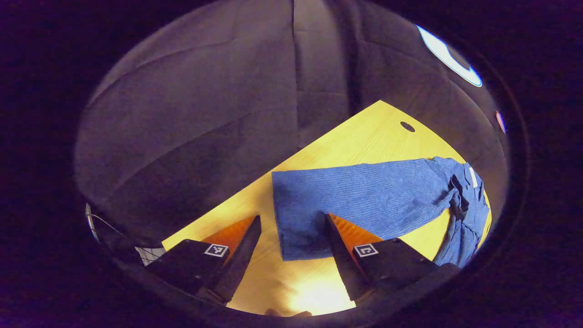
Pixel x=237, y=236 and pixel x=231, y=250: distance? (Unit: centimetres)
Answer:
roughly 2.1 centimetres
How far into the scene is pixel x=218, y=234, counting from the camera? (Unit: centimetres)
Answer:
roughly 9.3 centimetres
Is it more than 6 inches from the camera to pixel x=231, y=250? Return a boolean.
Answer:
false
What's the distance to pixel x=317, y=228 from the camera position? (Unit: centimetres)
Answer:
roughly 14.1 centimetres
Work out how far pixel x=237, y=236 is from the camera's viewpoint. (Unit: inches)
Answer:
roughly 3.7 inches
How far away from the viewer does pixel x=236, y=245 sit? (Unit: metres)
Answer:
roughly 0.081 metres
